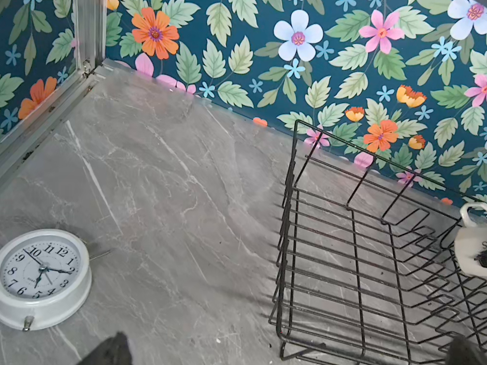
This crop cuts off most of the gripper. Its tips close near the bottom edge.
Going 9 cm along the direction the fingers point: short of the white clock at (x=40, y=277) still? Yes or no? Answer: yes
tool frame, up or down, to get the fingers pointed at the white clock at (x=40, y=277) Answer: down
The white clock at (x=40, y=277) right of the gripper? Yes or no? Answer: no
